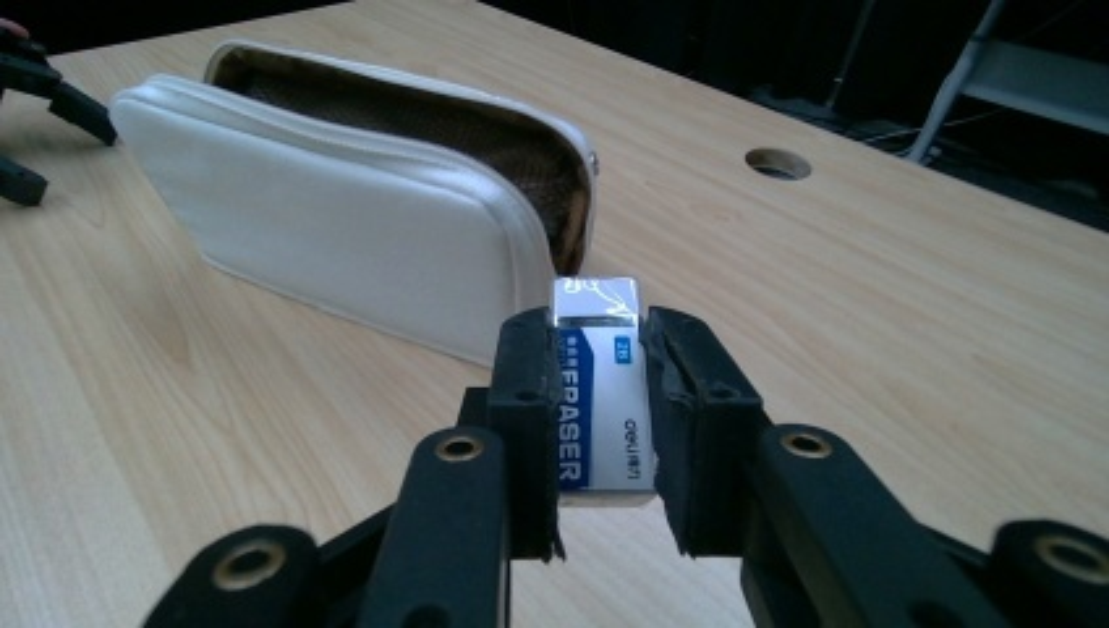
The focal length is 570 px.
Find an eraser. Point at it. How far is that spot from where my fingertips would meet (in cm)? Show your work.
Where the fingertips would meet: at (598, 346), depth ≈ 11.2 cm
Eraser: at (597, 385), depth ≈ 8.7 cm
Ahead = object depth - fingertip depth = 8.7 - 11.2 = -2.5 cm
Right of the fingertips ≈ -0.2 cm
Down from the fingertips ≈ 0.5 cm
Total distance = √(ahead² + right² + down²) = √((-2.5)² + (-0.2)² + 0.5²) = 2.6 cm
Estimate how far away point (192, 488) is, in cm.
21.7
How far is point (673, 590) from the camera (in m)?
0.199
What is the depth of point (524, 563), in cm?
20.3
